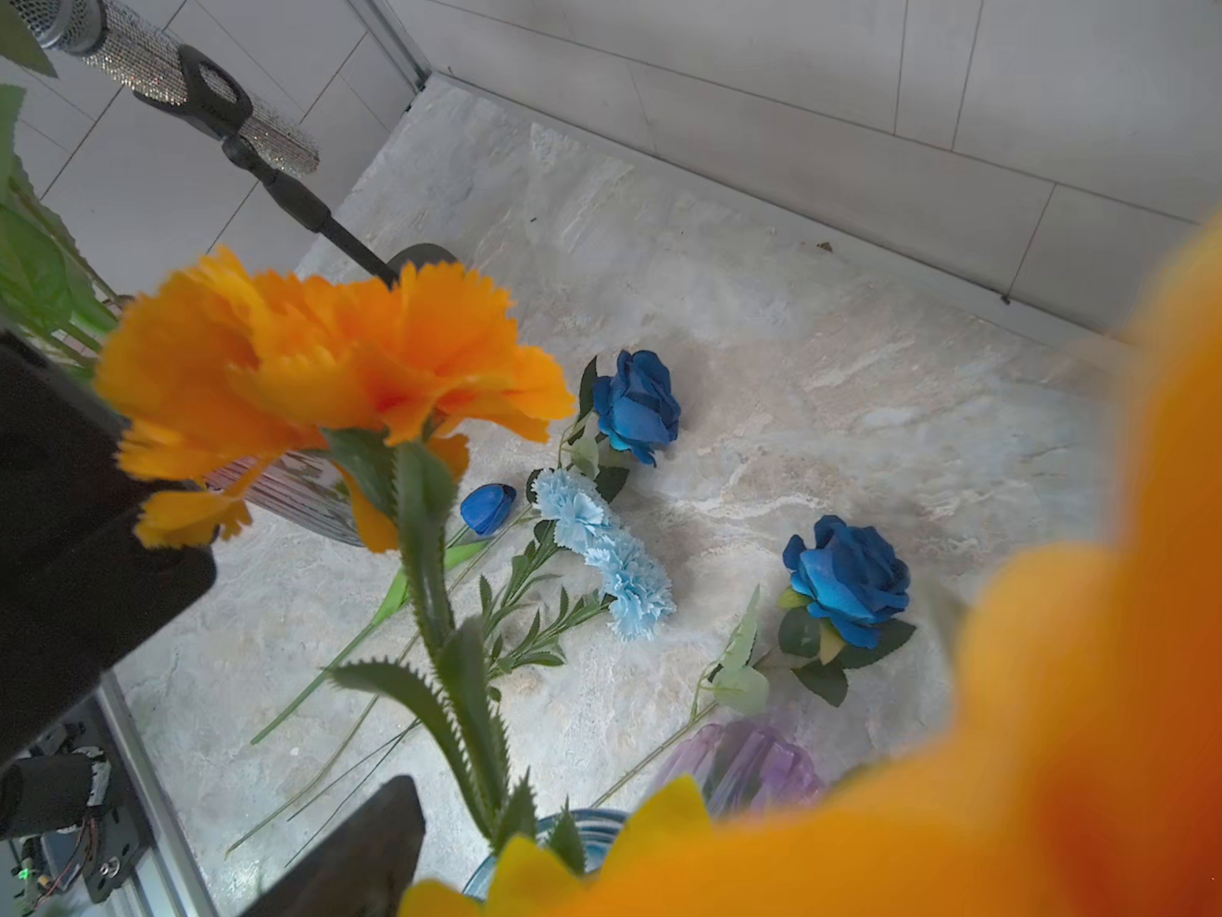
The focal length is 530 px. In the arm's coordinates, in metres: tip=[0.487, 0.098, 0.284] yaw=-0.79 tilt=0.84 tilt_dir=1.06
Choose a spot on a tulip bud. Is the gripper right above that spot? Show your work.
Tulip bud: pixel (489, 508)
Where the gripper would land: (673, 794)
Gap right in the picture ~ -0.232 m
Gap up in the picture ~ 0.144 m
Picture right, in the arm's axes = (cos(yaw), sin(yaw)) = (cos(-0.79), sin(-0.79)) = (0.704, -0.710)
Picture up, in the arm's axes = (-sin(yaw), cos(yaw)) = (0.710, 0.704)
Move = gap right * picture right + gap up * picture up = -0.232 * (0.704, -0.710) + 0.144 * (0.710, 0.704) = (-0.061, 0.266) m
New position = tip + move = (0.487, 0.098) + (-0.061, 0.266) = (0.426, 0.364) m
Distance to move = sqrt((-0.061)**2 + 0.266**2) = 0.273 m
Lined up (within 0.02 m)? 0.273 >= 0.02, so no
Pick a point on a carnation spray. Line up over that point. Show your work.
Carnation spray: pixel (604, 547)
Where the gripper would land: (673, 794)
Gap right in the picture ~ -0.119 m
Gap up in the picture ~ 0.102 m
Picture right, in the arm's axes = (cos(yaw), sin(yaw)) = (cos(-0.79), sin(-0.79)) = (0.704, -0.710)
Picture up, in the arm's axes = (-sin(yaw), cos(yaw)) = (0.710, 0.704)
Move = gap right * picture right + gap up * picture up = -0.119 * (0.704, -0.710) + 0.102 * (0.710, 0.704) = (-0.011, 0.156) m
New position = tip + move = (0.487, 0.098) + (-0.011, 0.156) = (0.476, 0.254) m
Distance to move = sqrt((-0.011)**2 + 0.156**2) = 0.156 m
Already lined up (within 0.02 m)? 0.156 >= 0.02, so no
